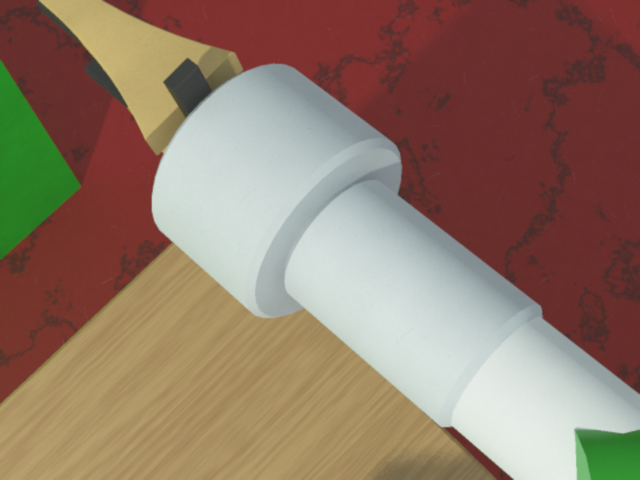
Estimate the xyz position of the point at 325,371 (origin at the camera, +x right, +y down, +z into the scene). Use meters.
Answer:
(0.003, 0.069, 0.590)

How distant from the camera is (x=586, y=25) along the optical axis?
1455 mm

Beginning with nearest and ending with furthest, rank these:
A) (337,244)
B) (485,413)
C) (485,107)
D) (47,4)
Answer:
(485,413), (337,244), (47,4), (485,107)

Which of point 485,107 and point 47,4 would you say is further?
point 485,107

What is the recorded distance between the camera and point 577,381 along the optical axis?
1.099 ft

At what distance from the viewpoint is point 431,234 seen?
0.366 meters

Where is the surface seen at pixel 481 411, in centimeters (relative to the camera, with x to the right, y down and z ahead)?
(4.9, 5.2, 34.1)

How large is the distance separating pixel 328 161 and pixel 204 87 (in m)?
0.051

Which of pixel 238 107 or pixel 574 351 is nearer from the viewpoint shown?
pixel 574 351

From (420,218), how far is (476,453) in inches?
38.95

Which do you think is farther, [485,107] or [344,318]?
[485,107]

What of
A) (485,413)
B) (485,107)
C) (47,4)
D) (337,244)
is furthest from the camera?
(485,107)

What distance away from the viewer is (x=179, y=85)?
1.202 ft

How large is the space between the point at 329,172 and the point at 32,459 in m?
0.294

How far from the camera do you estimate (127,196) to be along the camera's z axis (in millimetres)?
1387

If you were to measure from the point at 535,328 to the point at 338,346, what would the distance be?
25.4 centimetres

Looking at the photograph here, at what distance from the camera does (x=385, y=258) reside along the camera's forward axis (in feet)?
1.172

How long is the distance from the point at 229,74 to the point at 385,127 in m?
1.030

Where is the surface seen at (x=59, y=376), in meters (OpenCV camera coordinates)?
(-0.136, 0.071, 0.586)

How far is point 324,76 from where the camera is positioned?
56.33 inches

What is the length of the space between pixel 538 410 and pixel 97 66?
0.239m

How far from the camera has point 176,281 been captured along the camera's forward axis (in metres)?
0.600

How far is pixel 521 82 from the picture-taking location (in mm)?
1433
